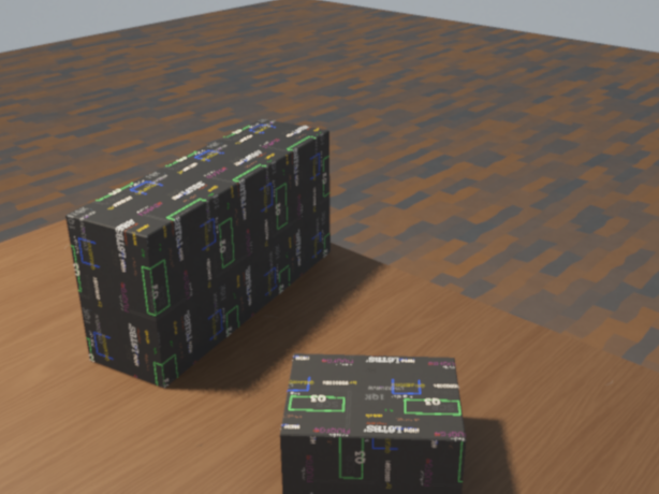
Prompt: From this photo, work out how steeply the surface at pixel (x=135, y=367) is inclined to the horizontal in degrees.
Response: 90

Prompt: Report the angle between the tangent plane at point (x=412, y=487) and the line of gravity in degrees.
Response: 0

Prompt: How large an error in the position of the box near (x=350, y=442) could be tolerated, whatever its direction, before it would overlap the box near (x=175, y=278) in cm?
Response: 10

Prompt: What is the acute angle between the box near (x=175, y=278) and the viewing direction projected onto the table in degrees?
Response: 30

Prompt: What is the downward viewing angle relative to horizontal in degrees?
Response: 27

